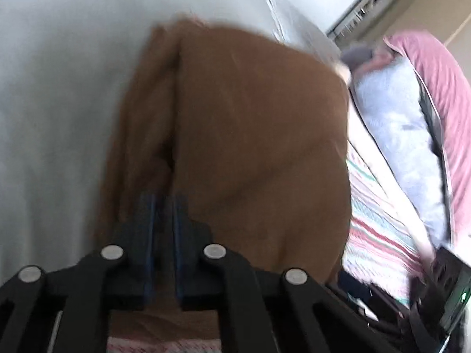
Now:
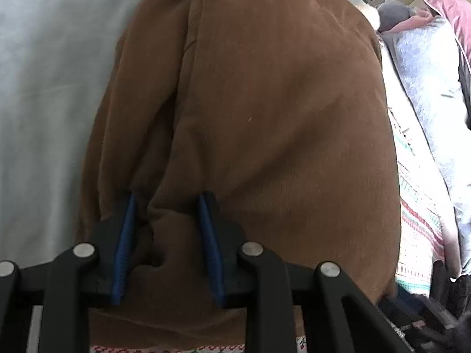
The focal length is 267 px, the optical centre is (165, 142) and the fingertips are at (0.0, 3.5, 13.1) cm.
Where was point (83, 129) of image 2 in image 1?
[92, 184]
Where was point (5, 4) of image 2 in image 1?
[18, 73]
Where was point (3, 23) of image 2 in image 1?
[18, 91]
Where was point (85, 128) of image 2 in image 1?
[93, 183]
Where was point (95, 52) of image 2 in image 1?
[96, 122]
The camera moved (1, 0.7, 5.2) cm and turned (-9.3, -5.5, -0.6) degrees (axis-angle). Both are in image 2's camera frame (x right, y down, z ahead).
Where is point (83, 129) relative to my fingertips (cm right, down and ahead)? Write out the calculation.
Match in image 1: (92, 184)
Lens distortion: small
Corrected for the turn = (92, 184) rotated by (9.3, 5.5, 0.6) degrees = (119, 139)
Disparity in x = 119 - 83 = 36 px
Pixels from centre = 119 - 165 = -46 px
Depth = (focal length × move right - pixels from centre × move ahead) / disparity = (267 × 1 - (-46) × 5.2) / 36 = (267 - (-239.2)) / 36 = 506.2 / 36 = 14.1 cm
Right of the camera ≈ -4.5 cm
Down from the camera ≈ -0.7 cm
Offset = (right, down, depth) - fingertips = (-4.5, -0.7, 14.1) - (0.0, 3.5, 13.1) = (-4.5, -4.2, 1.0) cm
Between the fingers? no
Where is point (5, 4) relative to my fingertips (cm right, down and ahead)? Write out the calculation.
Match in image 1: (18, 73)
Lens distortion: too large to triangulate
Estimated depth ≈ 15.1 cm
Right of the camera ≈ -11.7 cm
Down from the camera ≈ -10.1 cm
Offset = (right, down, depth) - fingertips = (-11.7, -10.1, 15.1) - (0.0, 3.5, 13.1) = (-11.7, -13.6, 2.0) cm
Between the fingers? no
